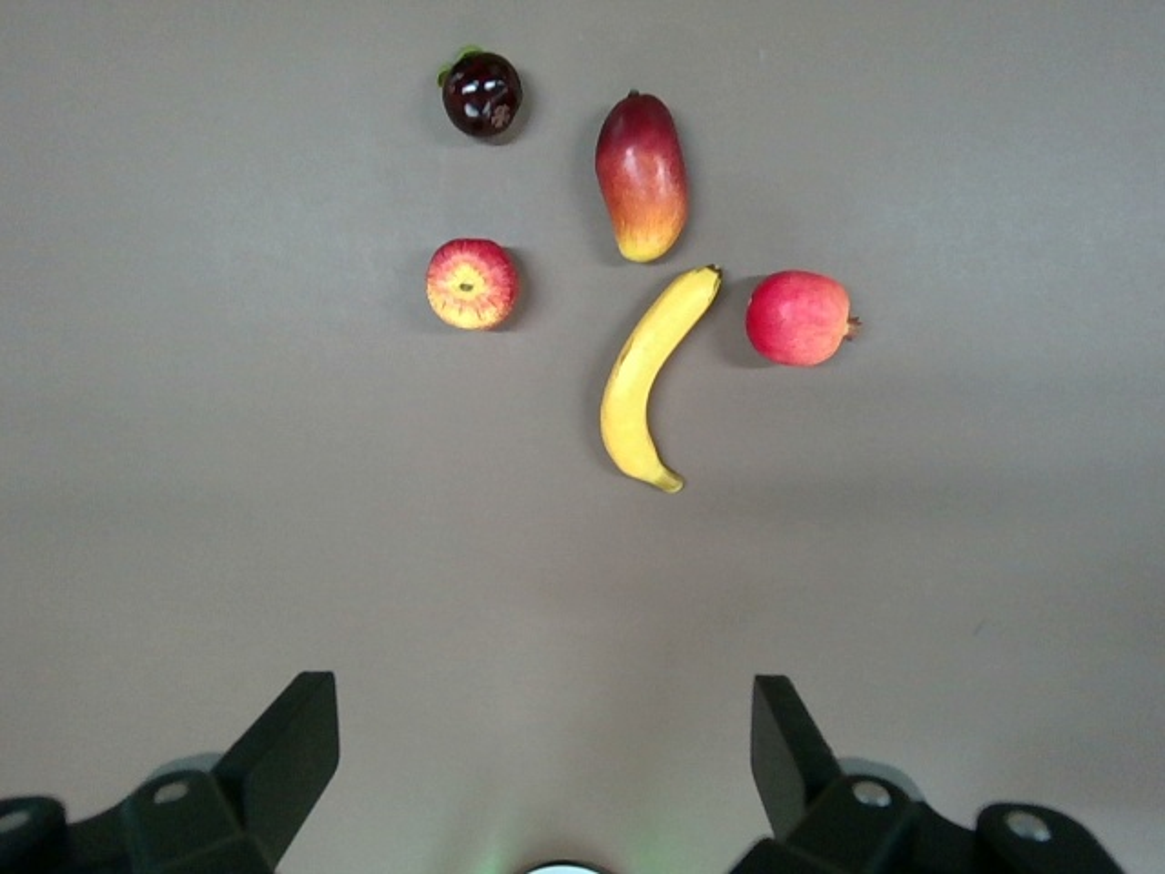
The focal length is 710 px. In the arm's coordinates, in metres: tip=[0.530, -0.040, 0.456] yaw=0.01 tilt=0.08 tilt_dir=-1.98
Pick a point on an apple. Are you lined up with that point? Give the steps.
Apple: at (470, 281)
Spot straight below the gripper: (593, 432)
Error right in the picture ≈ -0.090 m
Error up in the picture ≈ 0.127 m
Picture right, in the arm's axes = (cos(yaw), sin(yaw)) = (cos(0.01), sin(0.01)) = (1.000, 0.010)
Picture up, in the arm's axes = (-sin(yaw), cos(yaw)) = (-0.010, 1.000)
Move = error right · picture right + error up · picture up = -0.090 · (1.000, 0.010) + 0.127 · (-0.010, 1.000) = (-0.091, 0.126) m
New position = tip + move = (0.530, -0.040) + (-0.091, 0.126) = (0.439, 0.086) m
Distance to move = √((-0.091)² + 0.126²) = 0.155 m
Lined up (within 0.02 m)? 0.155 ≥ 0.02, so no
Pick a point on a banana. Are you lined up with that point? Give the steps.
Banana: at (688, 295)
Spot straight below the gripper: (593, 432)
Error right in the picture ≈ 0.078 m
Error up in the picture ≈ 0.114 m
Picture right, in the arm's axes = (cos(yaw), sin(yaw)) = (cos(0.01), sin(0.01)) = (1.000, 0.010)
Picture up, in the arm's axes = (-sin(yaw), cos(yaw)) = (-0.010, 1.000)
Move = error right · picture right + error up · picture up = 0.078 · (1.000, 0.010) + 0.114 · (-0.010, 1.000) = (0.077, 0.115) m
New position = tip + move = (0.530, -0.040) + (0.077, 0.115) = (0.607, 0.075) m
Distance to move = √(0.077² + 0.115²) = 0.138 m
Lined up (within 0.02 m)? 0.138 ≥ 0.02, so no
